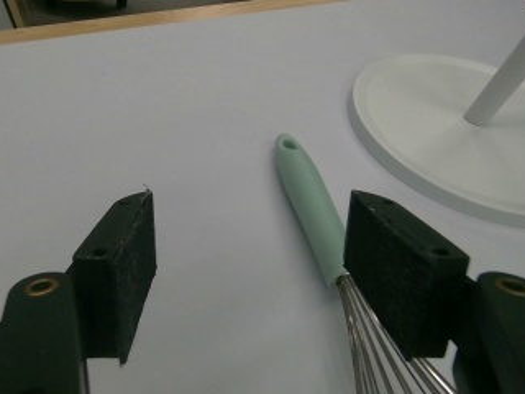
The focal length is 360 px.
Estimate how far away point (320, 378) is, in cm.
17.2
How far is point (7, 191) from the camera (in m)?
0.234
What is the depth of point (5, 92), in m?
0.301
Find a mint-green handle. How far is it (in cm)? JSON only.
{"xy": [310, 207], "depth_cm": 21.2}
